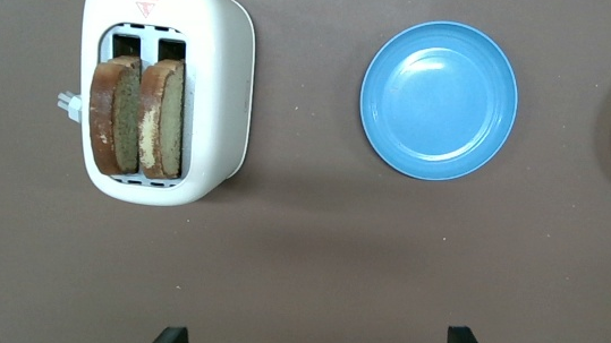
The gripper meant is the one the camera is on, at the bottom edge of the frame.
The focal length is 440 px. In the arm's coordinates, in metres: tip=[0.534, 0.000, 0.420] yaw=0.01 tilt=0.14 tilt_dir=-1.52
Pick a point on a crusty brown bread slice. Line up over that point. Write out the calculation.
Crusty brown bread slice: at (115, 83)
Where the gripper would land: (337, 143)
Error right in the image ≈ -0.179 m
Error up in the image ≈ 0.089 m
Image right, in the arm's axes = (cos(yaw), sin(yaw)) = (cos(0.01), sin(0.01)) = (1.000, 0.010)
Image up, in the arm's axes = (-sin(yaw), cos(yaw)) = (-0.010, 1.000)
Move = error right × image right + error up × image up = -0.179 × (1.000, 0.010) + 0.089 × (-0.010, 1.000) = (-0.180, 0.087) m
New position = tip + move = (0.534, 0.000) + (-0.180, 0.087) = (0.354, 0.087) m
Length of the move = √((-0.180)² + 0.087²) = 0.200 m
Lined up before moving (within 0.02 m)? 0.200 ≥ 0.02, so no
